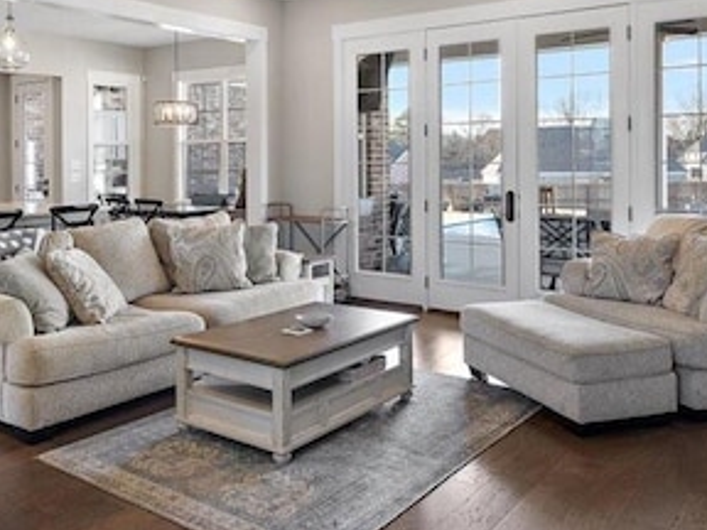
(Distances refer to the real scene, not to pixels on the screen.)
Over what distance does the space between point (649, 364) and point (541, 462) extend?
0.81 meters

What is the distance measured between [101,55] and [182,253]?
5643mm

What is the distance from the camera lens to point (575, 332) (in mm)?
3883

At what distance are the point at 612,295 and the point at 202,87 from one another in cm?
650

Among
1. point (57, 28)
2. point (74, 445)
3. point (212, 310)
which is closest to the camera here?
point (74, 445)

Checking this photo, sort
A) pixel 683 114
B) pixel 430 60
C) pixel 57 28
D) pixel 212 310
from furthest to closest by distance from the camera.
pixel 57 28
pixel 430 60
pixel 683 114
pixel 212 310

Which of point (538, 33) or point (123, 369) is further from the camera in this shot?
point (538, 33)

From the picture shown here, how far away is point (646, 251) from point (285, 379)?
237 centimetres

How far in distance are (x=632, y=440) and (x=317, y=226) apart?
3750mm

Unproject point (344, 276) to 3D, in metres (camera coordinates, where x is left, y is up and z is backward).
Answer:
(0.11, -0.08, -6.87)

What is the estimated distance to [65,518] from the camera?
2743 mm

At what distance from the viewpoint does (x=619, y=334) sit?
151 inches

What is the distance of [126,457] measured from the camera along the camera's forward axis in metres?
3.26

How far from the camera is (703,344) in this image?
12.8 feet

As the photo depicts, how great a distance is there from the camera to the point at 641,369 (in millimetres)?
3795

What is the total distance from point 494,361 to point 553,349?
0.58 meters

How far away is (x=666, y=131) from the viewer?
5.32 metres

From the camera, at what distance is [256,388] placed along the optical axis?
11.7ft

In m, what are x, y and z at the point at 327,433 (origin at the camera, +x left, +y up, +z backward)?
(0.13, -0.74, -3.50)

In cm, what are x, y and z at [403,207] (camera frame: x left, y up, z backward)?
(-41, 52, -654)

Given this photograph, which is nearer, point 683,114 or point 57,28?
point 683,114

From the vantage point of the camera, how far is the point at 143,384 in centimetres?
386

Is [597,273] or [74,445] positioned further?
[597,273]
